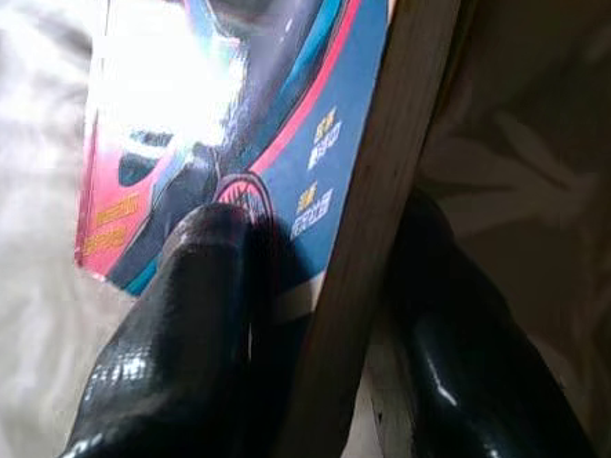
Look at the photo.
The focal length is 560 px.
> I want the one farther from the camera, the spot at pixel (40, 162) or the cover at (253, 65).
spot at pixel (40, 162)
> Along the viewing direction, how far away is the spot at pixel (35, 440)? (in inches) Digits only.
10.6
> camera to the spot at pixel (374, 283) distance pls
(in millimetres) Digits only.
71
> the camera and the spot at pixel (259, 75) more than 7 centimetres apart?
Yep
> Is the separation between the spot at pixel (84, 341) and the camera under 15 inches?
Yep
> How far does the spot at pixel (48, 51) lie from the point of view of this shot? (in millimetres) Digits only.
304
